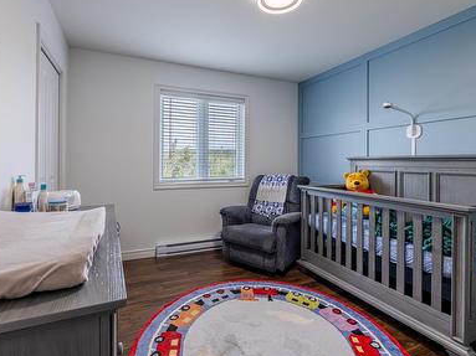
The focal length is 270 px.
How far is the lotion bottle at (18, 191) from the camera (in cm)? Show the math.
Endpoints: (22, 175), (12, 208)
Physical span ≈ 16.8 cm
Span in pixels = √((22 − 12)² + (208 − 175)²) = 34 px
Distance = focal length × physical span ÷ span in pixels = 270 × 16.8 ÷ 34 = 133.4 cm
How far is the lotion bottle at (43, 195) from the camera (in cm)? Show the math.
Endpoints: (42, 182), (42, 211)
Physical span ≈ 15.4 cm
Span in pixels = 211 − 182 = 29 px
Distance = focal length × physical span ÷ span in pixels = 270 × 15.4 ÷ 29 = 143.4 cm
